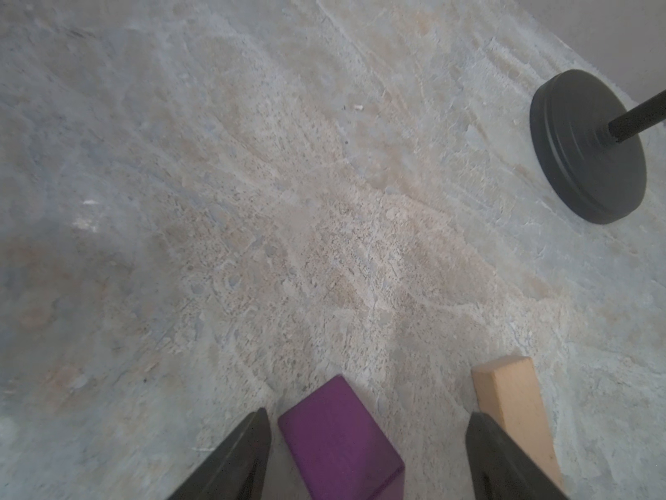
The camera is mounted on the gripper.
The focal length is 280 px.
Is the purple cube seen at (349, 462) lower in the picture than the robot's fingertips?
yes

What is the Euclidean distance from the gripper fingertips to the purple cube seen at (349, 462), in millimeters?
about 16 mm

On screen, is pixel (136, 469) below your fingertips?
yes

